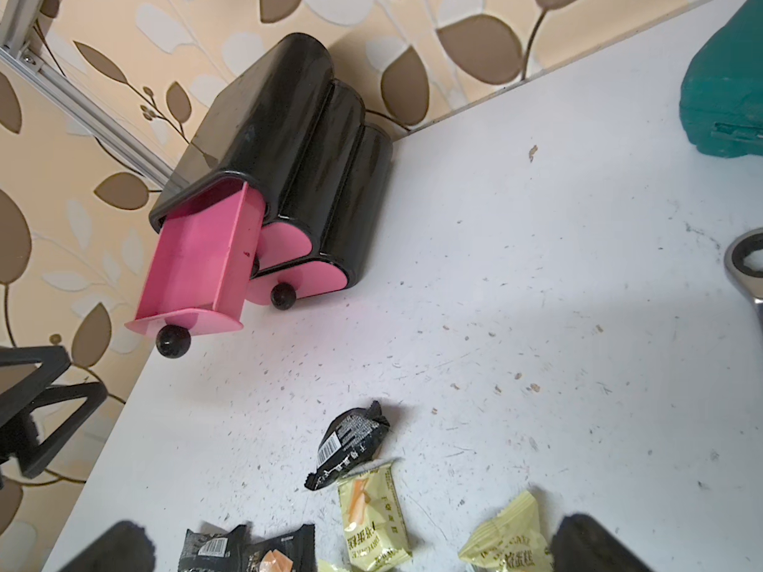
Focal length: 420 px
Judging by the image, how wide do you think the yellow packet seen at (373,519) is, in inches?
1.7
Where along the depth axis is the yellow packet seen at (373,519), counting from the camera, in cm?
29.8
